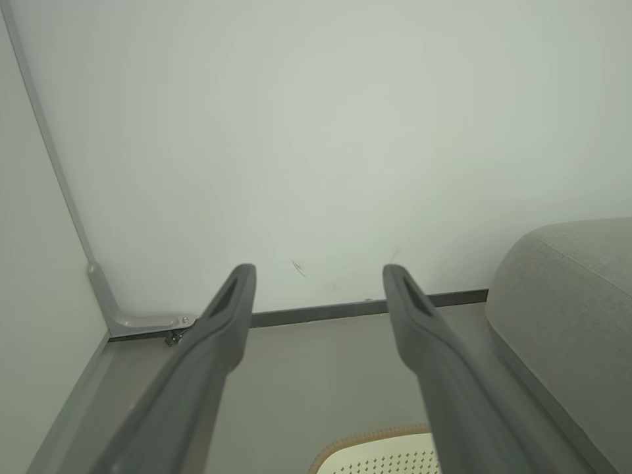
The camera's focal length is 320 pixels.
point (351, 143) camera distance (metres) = 0.76
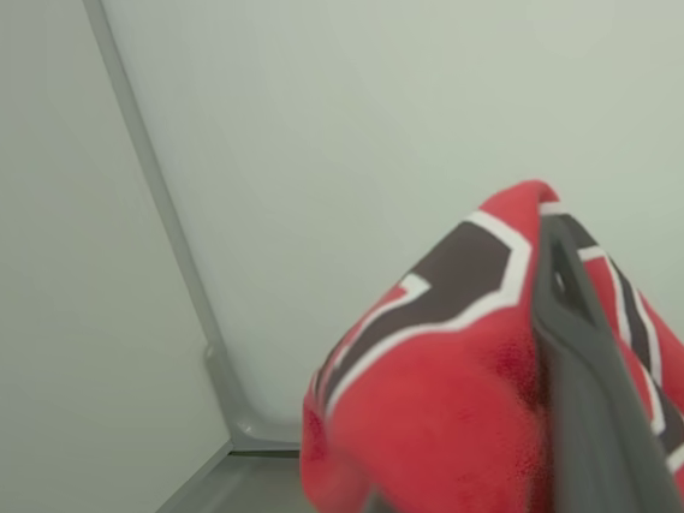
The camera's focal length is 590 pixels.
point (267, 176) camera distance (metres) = 0.89
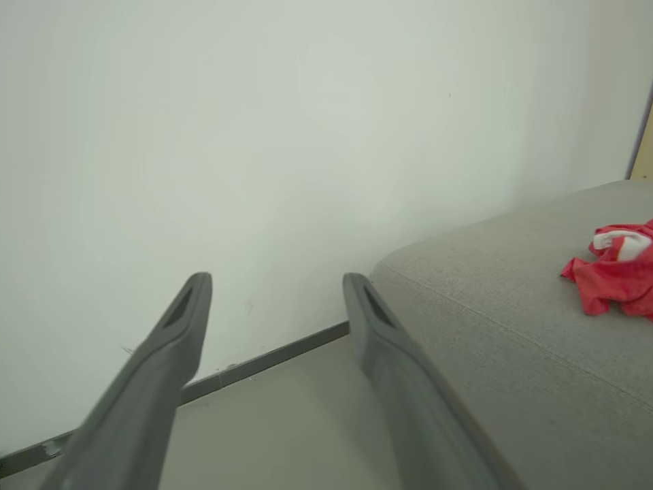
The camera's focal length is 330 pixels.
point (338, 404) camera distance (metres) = 0.76
